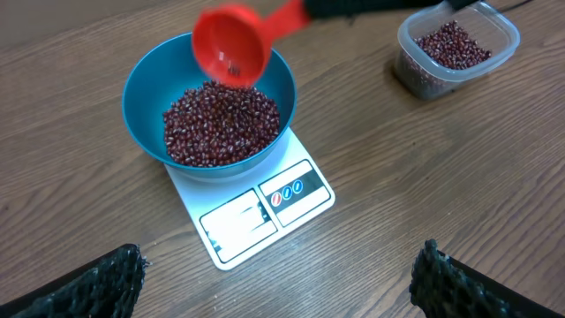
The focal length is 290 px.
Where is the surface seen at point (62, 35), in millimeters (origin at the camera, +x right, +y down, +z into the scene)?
(-339, -190, 435)

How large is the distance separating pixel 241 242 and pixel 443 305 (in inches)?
9.52

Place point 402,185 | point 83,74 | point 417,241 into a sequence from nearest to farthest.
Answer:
point 417,241
point 402,185
point 83,74

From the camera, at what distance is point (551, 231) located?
0.345 meters

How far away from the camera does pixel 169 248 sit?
310 millimetres

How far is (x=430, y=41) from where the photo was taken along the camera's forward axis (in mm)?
431

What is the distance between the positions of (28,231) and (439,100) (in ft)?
1.793

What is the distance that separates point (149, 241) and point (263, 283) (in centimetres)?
13.2

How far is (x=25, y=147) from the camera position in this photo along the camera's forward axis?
351 mm

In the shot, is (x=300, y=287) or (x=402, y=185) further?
(x=402, y=185)

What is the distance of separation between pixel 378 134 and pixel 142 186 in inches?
12.11

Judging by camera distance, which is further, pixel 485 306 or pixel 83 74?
pixel 83 74

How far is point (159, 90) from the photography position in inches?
12.51

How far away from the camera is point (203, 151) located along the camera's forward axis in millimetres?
300

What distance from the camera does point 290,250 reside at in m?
0.317

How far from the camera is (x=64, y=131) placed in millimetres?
365

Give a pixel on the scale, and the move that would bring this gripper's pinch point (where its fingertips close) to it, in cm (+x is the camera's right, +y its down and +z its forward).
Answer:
[264,208], offset (-2.0, 2.0, 22.2)

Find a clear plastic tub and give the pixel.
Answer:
(455, 49)

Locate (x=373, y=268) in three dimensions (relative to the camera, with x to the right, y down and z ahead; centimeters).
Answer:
(9.9, 11.9, 31.4)
